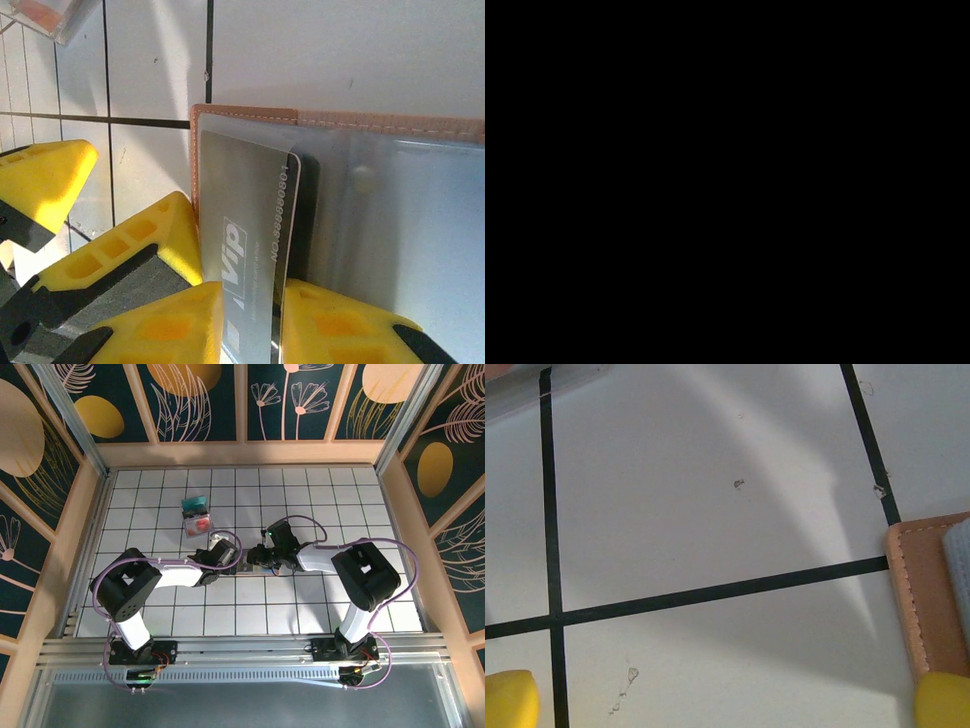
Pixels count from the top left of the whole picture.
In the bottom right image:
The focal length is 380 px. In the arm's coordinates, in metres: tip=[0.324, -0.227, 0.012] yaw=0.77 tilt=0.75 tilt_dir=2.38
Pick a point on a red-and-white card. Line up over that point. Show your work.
Red-and-white card: at (500, 366)
Going straight down, the gripper lands at: (727, 689)
Offset right in the image: about -0.070 m
Offset up in the image: about 0.094 m
Image right, in the arm's axes = (cos(yaw), sin(yaw)) = (cos(0.77), sin(0.77)) = (0.718, 0.696)
Image up, in the arm's axes = (-sin(yaw), cos(yaw)) = (-0.696, 0.718)
Move = offset right * image right + offset up * image up = -0.070 * (0.718, 0.696) + 0.094 * (-0.696, 0.718) = (-0.116, 0.019) m
Goal = tip + move = (0.324, -0.227) + (-0.116, 0.019) = (0.208, -0.208) m
Length of the move = sqrt((-0.116)^2 + 0.019^2) = 0.118 m
Lined up already (within 0.02 m)? 0.118 >= 0.02, so no
